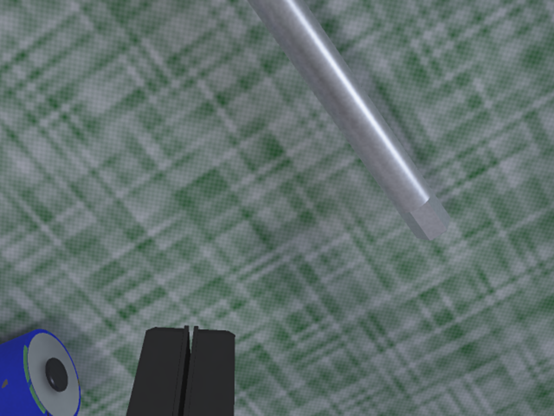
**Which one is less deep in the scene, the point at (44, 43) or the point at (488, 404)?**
The point at (44, 43)

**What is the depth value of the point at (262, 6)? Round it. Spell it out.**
Thirteen centimetres

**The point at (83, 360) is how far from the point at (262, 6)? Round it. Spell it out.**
Eleven centimetres

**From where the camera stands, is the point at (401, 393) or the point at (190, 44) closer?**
The point at (190, 44)

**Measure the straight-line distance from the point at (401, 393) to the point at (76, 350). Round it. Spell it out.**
Ten centimetres

